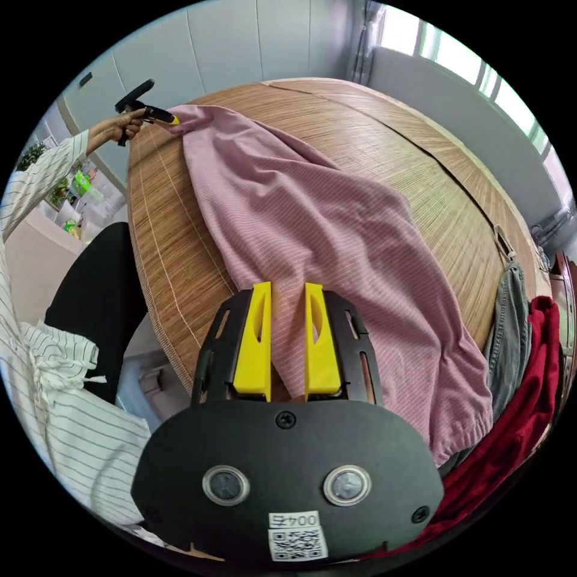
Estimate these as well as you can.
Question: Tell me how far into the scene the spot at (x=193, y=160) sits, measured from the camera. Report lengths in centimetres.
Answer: 29.3

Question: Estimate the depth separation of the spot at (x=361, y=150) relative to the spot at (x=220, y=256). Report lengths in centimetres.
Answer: 8.9

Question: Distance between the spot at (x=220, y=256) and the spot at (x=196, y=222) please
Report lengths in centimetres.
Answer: 10.1

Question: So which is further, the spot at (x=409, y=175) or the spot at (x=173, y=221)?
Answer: spot at (x=409, y=175)

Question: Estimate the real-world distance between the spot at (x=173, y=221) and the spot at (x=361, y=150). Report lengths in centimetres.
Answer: 52.0

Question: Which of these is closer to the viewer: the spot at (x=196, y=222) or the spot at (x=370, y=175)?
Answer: spot at (x=196, y=222)

